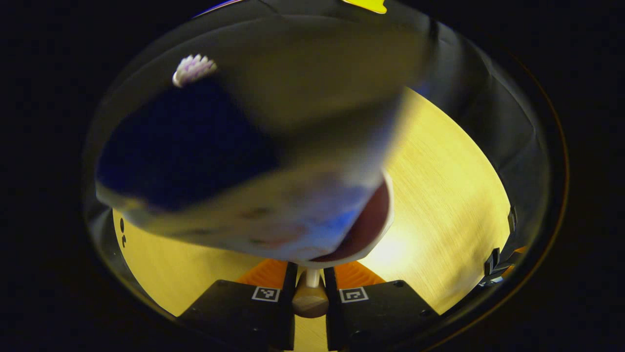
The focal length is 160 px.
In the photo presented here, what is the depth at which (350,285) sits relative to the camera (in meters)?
0.07

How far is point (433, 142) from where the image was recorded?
25.5cm

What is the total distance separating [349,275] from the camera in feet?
0.28

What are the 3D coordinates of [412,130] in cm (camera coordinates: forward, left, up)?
(26.7, -21.4, 11.8)

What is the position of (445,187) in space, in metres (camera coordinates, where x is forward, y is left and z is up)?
(0.212, -0.249, -0.018)

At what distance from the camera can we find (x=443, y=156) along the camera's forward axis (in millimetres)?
238

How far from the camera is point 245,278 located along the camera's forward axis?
7.8 cm

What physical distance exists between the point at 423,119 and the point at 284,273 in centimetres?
42.6

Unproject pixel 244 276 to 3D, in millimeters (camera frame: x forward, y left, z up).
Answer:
(80, 46, -75)

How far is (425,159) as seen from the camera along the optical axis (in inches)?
9.47

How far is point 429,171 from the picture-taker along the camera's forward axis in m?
0.23

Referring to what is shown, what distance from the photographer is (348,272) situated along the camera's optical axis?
90mm

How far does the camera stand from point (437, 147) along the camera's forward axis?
0.25 m
